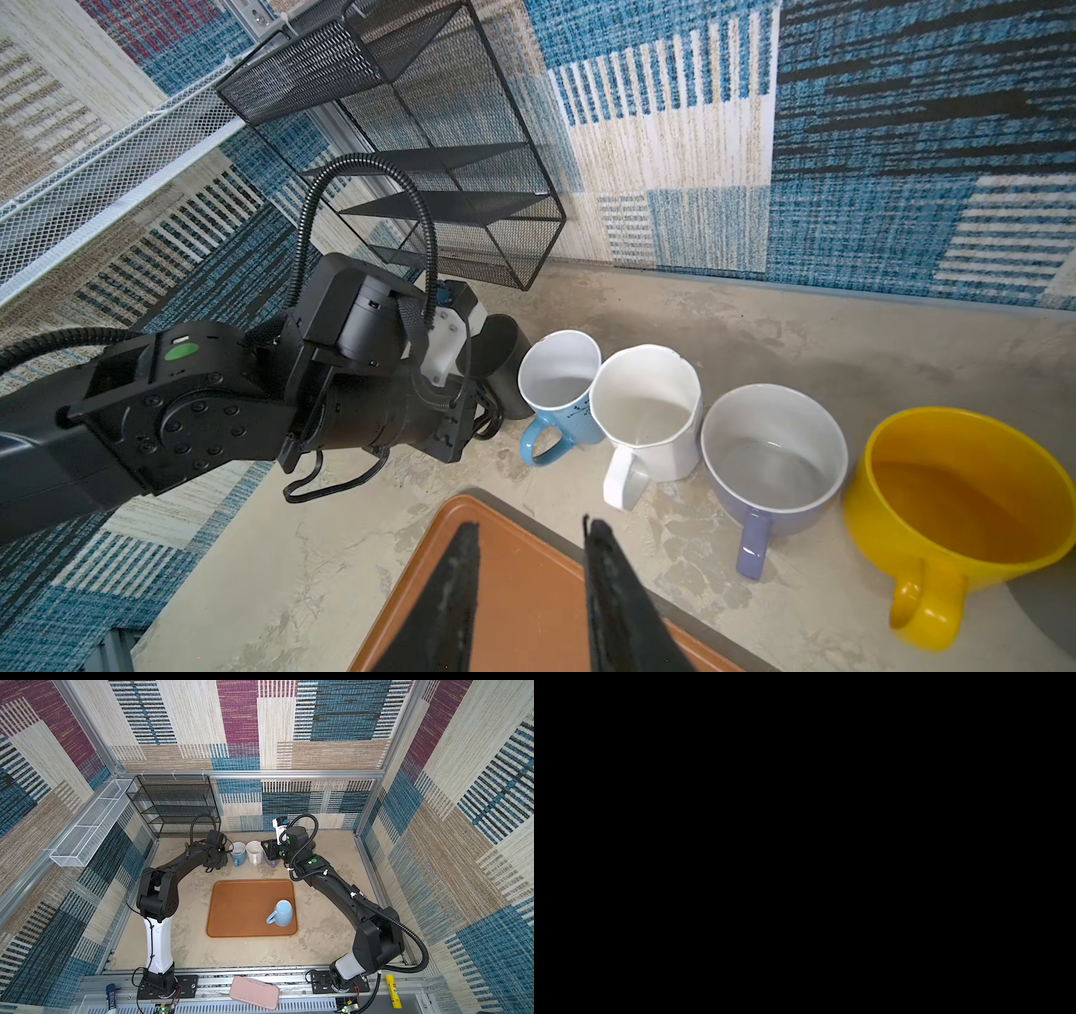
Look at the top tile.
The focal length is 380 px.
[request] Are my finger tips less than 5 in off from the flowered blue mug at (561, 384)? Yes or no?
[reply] No.
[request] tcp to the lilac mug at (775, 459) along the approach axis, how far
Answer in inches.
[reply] Along the tool axis, the lilac mug at (775, 459) sits beyond the tool tip by 7.1 in.
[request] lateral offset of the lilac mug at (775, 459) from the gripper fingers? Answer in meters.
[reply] The off-center distance of the lilac mug at (775, 459) from the gripper centerline is 0.213 m to the right.
